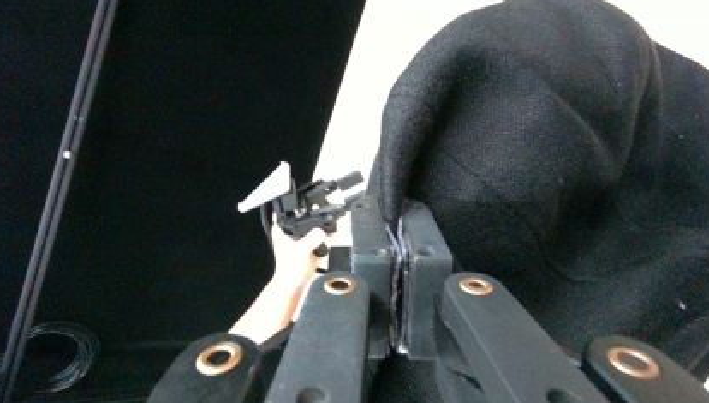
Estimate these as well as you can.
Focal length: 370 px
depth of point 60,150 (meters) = 1.028
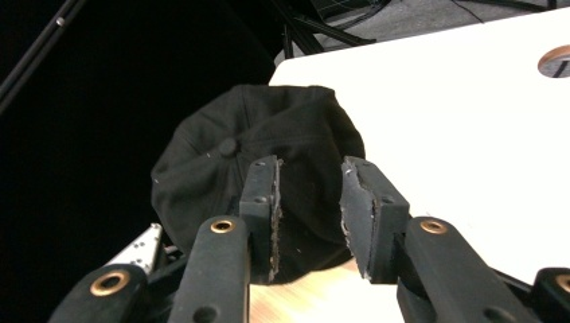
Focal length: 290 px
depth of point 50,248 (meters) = 1.049
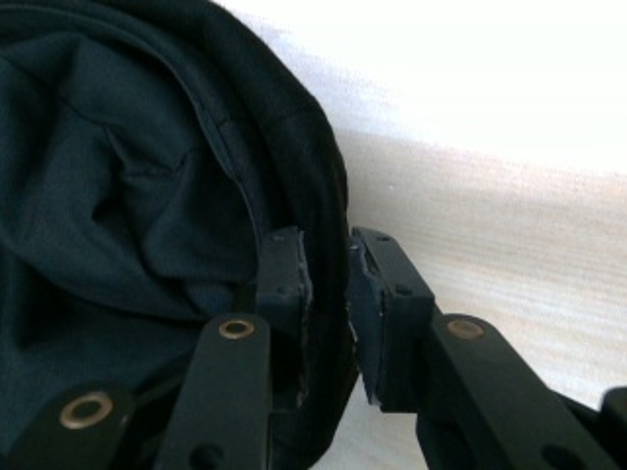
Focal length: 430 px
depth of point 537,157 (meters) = 0.159
